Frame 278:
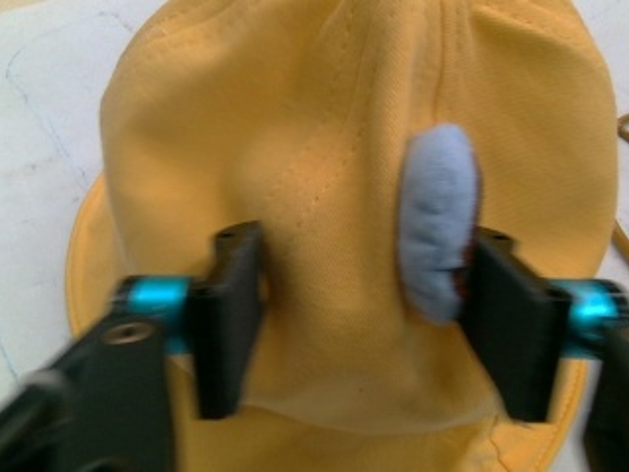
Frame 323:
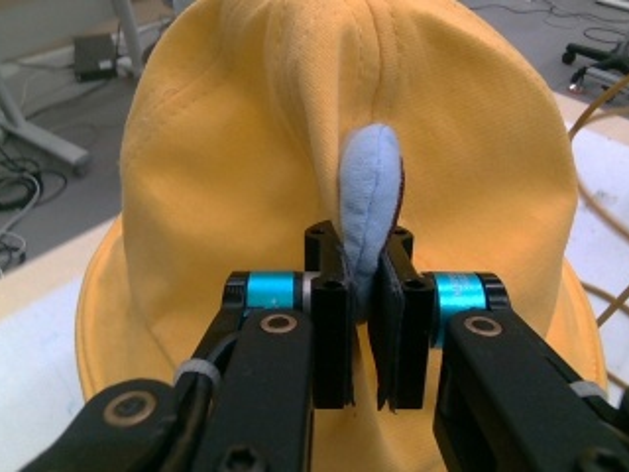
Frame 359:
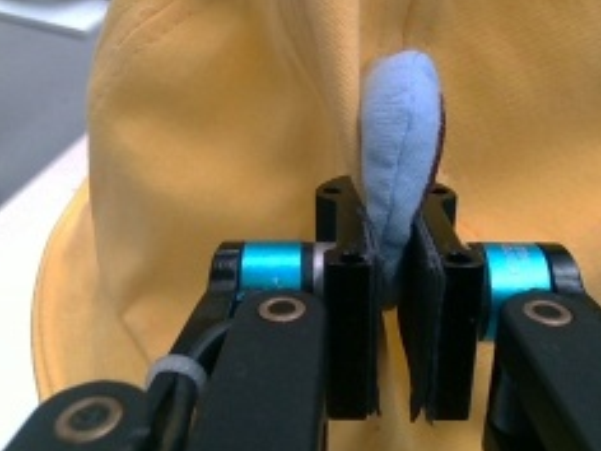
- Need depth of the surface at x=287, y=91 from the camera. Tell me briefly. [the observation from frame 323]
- Maybe 13.0 cm.
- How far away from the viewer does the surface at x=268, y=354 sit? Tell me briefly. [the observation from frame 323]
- I'd say 6.3 cm.
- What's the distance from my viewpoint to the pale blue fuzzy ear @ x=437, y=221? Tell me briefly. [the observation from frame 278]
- About 7.9 cm from the camera.
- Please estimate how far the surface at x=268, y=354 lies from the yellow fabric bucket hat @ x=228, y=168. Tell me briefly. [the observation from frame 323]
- It comes to 11.4 cm.
